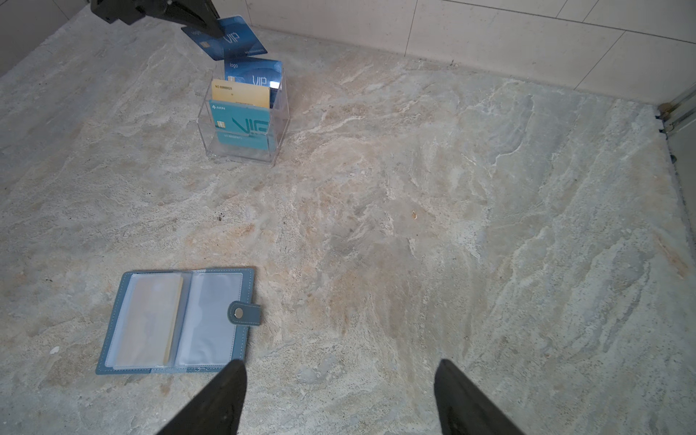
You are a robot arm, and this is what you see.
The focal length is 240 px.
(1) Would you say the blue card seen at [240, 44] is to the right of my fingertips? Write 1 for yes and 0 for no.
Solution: 0
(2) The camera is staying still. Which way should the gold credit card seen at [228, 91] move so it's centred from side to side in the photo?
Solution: right
